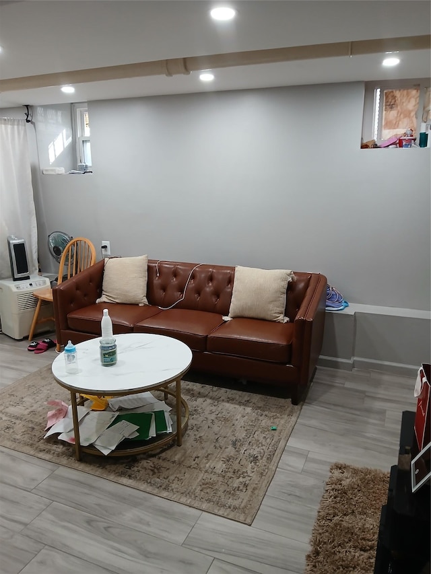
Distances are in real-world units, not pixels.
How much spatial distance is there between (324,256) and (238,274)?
79 cm

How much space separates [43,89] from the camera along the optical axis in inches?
147

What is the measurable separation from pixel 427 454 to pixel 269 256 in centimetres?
286

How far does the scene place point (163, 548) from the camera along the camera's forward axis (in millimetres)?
1866

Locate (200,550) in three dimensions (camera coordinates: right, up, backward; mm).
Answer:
(-65, -1136, -1859)

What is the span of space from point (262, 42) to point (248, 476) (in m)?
2.35

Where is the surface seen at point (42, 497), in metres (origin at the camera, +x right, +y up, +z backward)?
(-0.87, -1.06, -2.17)

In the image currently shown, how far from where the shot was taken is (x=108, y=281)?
13.0 feet

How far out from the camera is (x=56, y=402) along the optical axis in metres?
2.93

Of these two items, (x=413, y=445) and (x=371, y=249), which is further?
(x=371, y=249)

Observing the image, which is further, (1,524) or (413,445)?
(1,524)

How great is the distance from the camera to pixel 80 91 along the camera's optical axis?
378 cm

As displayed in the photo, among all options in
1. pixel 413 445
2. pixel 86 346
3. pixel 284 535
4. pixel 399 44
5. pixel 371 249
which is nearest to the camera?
pixel 413 445

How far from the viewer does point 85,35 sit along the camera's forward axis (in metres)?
2.25

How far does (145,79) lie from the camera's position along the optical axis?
3.32 metres

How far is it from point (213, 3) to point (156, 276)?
2503 mm

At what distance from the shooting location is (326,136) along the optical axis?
3.53 metres

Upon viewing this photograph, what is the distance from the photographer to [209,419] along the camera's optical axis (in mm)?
2859

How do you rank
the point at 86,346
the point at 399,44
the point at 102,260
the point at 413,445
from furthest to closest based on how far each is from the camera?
1. the point at 102,260
2. the point at 86,346
3. the point at 399,44
4. the point at 413,445

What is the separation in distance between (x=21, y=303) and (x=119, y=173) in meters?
1.58

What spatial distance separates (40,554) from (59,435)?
2.87 feet

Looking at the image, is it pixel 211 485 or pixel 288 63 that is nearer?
pixel 211 485

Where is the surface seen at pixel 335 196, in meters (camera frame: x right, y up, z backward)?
(1.00, 0.75, -3.59)
